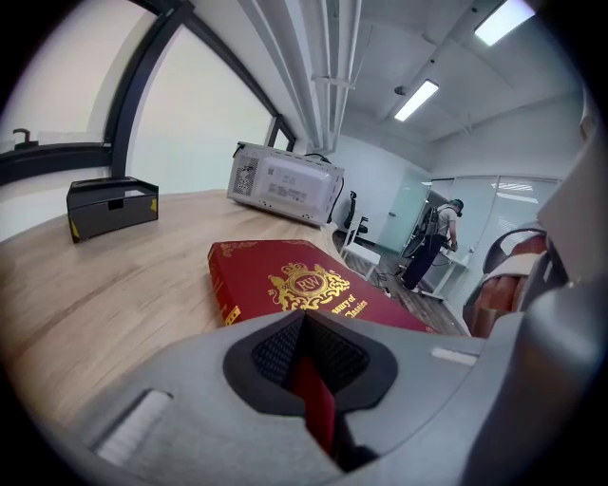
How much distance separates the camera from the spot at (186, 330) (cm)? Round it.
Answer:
roughly 10 centimetres
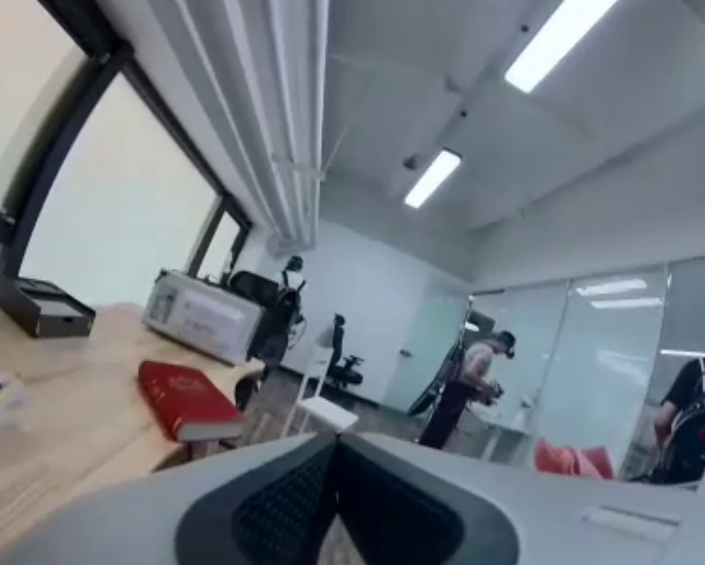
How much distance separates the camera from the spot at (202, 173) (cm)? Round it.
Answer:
roughly 202 centimetres
